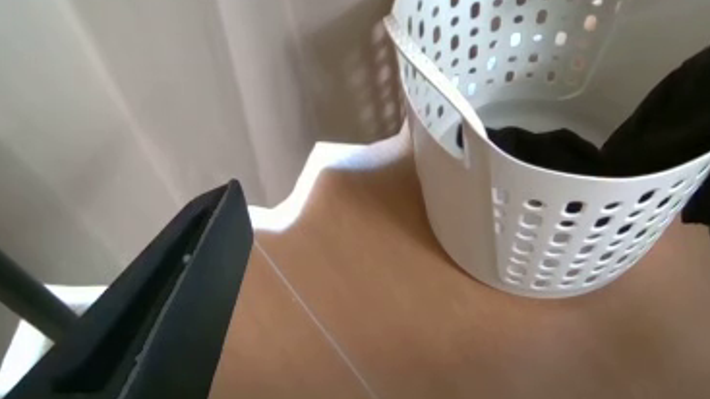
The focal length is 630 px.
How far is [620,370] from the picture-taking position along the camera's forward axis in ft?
2.354

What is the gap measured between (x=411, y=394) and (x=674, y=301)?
35.7cm

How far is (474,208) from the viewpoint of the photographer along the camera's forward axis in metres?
0.612

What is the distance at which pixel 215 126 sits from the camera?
2.375ft

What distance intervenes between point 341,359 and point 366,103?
12.96 inches

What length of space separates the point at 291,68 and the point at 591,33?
39.1cm

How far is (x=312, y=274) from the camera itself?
2.731ft

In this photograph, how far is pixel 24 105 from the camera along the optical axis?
570 millimetres

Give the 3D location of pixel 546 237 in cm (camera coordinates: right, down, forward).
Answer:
(18.5, 3.6, 59.3)

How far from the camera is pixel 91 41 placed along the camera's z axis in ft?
2.061

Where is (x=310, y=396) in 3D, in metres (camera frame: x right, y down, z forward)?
(-0.050, 0.228, 0.740)

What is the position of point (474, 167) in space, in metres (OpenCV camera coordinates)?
(0.103, -0.027, 0.533)

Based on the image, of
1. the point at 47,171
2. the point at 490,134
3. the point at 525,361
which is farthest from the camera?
the point at 490,134

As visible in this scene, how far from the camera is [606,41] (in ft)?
2.649

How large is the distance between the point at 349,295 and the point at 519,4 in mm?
426

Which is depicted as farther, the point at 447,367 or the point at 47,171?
the point at 447,367

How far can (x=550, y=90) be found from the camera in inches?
35.06

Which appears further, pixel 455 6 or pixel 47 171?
pixel 455 6

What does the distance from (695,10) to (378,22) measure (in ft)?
1.198

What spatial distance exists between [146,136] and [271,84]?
0.492 feet

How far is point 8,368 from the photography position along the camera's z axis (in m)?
0.788

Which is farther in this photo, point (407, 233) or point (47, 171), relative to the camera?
point (407, 233)

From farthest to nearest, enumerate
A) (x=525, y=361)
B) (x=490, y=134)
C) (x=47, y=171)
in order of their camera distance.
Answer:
(x=490, y=134)
(x=525, y=361)
(x=47, y=171)
